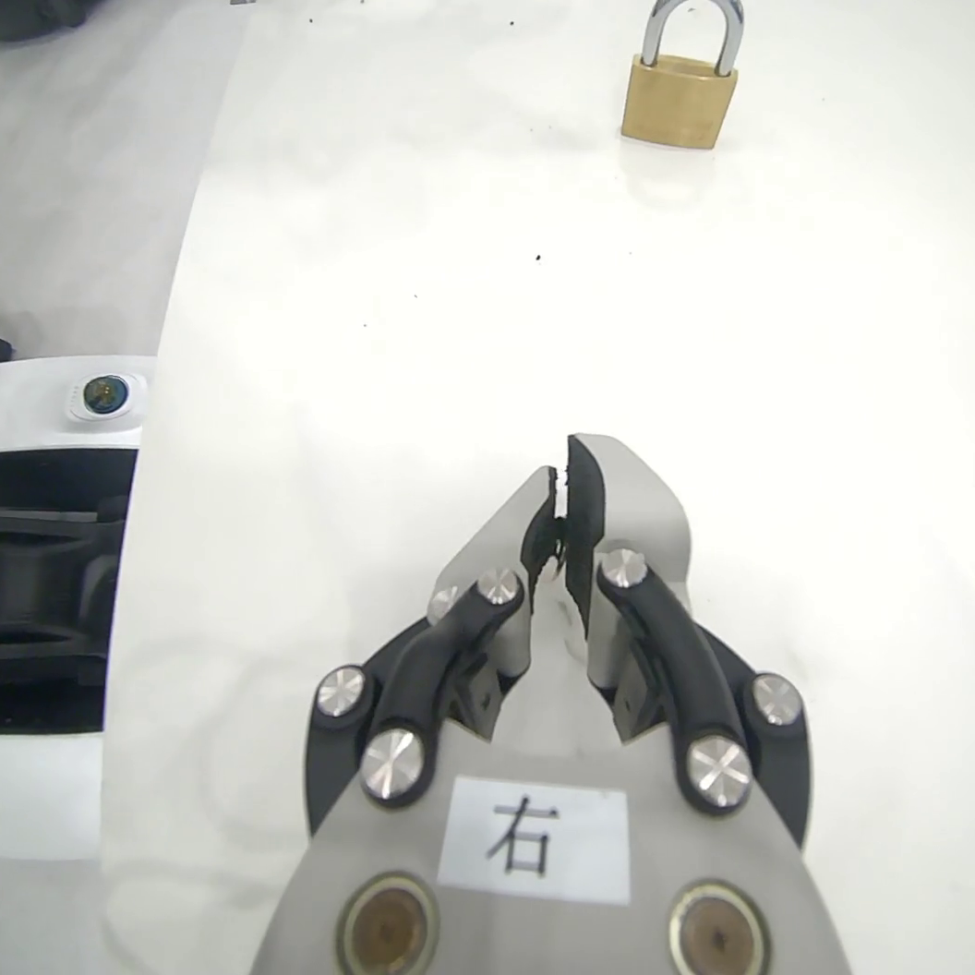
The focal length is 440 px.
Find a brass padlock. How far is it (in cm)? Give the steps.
Pixel: (679, 100)
Endpoints: (633, 61), (737, 78)
Size in the image = √((737 - 633)² + (78 - 61)²) = 105 px
True size ≈ 4.3 cm
Depth = focal length × true size / size in the image = 440 × 4.3 / 105 = 18.0 cm
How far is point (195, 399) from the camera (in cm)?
16.6
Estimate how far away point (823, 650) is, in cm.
13.5
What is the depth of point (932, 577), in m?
0.140
